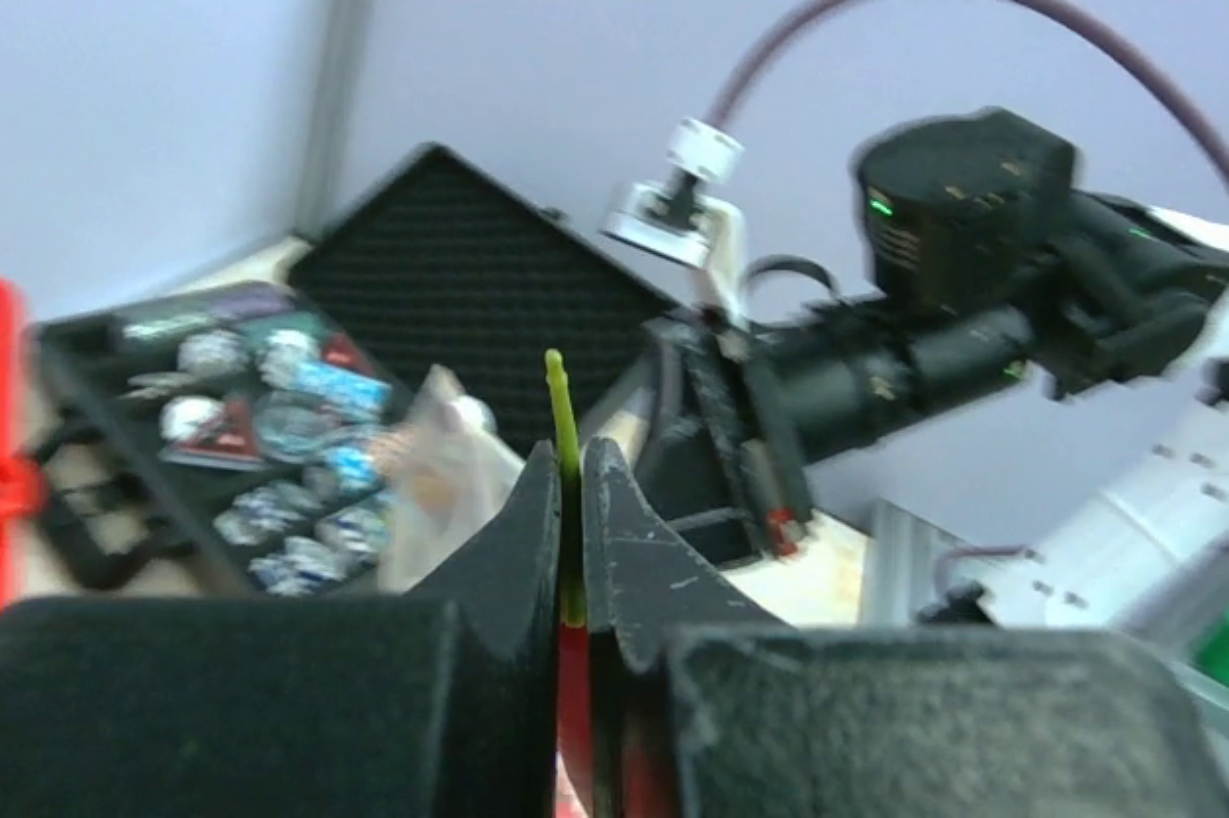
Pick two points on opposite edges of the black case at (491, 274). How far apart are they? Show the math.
Physical span ≈ 19.4 cm
Edge pixels: (419, 381), (536, 209)
Apparent span = √((536 − 419)² + (381 − 209)²) = 208 px
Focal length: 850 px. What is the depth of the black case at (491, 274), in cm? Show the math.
Depth = focal length × physical span / apparent span = 850 × 19.4 / 208 = 79.3 cm
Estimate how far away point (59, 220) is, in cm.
67.7
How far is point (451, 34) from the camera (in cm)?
86.3
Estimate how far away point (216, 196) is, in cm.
85.2
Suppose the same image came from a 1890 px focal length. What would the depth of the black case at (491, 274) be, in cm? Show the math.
Depth = focal length × physical span / apparent span = 1890 × 19.4 / 208 = 176.3 cm
